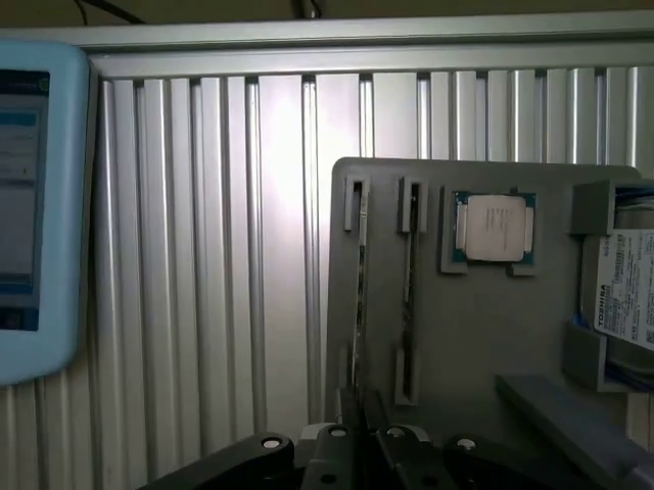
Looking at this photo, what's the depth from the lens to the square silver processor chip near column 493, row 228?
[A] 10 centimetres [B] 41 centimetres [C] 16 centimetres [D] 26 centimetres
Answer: D
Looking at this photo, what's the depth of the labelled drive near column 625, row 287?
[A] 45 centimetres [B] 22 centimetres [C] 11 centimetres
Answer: B
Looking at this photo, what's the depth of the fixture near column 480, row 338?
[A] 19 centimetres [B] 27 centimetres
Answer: B
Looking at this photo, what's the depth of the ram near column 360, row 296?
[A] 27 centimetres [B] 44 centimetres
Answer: A
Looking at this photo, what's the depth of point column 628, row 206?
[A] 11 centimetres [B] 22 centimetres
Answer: B
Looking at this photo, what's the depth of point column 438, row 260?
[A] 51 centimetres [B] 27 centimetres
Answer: B
